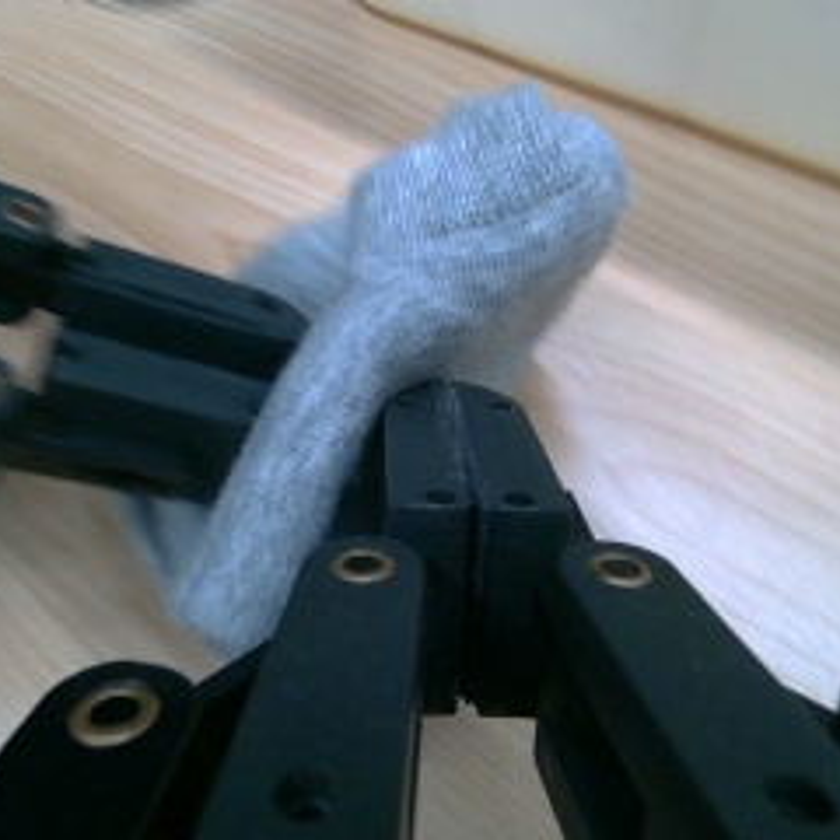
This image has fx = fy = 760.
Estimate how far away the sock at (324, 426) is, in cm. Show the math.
True size ≈ 7.5 cm
Edge pixels: (185, 616), (559, 109)
Apparent size = √((559 - 185)² + (616 - 109)²) = 630 px
Depth = focal length · true size / apparent size = 760 · 7.5 / 630 = 9.0 cm
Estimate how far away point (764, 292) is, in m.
0.148
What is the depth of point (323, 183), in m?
0.179
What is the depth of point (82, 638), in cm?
12.7
